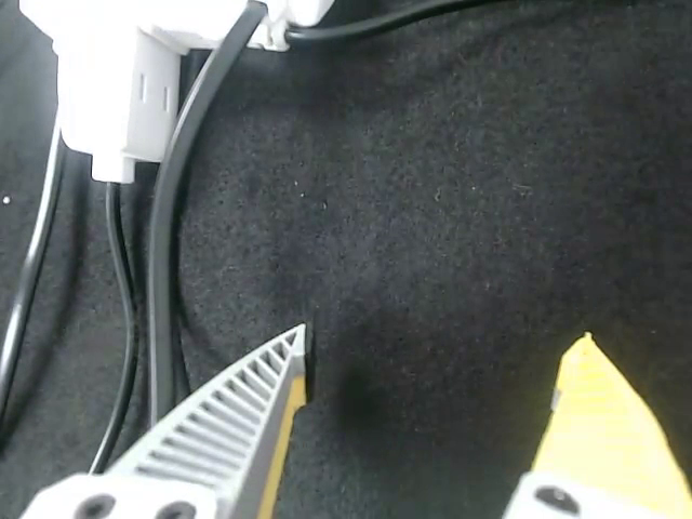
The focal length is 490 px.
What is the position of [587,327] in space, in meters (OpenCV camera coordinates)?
(0.068, 0.020, 0.133)

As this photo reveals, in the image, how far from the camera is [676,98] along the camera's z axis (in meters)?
0.138

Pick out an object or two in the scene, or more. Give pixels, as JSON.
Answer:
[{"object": "black cord", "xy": [173, 228]}]

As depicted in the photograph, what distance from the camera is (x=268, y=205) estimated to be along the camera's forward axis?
14.7 centimetres

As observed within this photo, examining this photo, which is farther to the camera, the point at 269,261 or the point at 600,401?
the point at 269,261

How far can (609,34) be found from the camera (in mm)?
142

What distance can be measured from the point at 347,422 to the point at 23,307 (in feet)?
0.324

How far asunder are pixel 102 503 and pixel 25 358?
0.100m

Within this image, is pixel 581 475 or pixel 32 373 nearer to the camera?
pixel 581 475

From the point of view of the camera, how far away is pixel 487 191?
0.141 metres

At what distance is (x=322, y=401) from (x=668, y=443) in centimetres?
9.1

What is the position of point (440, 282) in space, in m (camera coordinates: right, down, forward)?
(0.030, 0.008, 0.139)

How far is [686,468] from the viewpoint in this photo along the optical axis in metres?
0.126

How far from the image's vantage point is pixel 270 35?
127 millimetres

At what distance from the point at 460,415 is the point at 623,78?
106 mm

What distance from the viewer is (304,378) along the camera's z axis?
11.2 centimetres

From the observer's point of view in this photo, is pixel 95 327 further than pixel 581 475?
Yes

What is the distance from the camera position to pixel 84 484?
0.236 feet
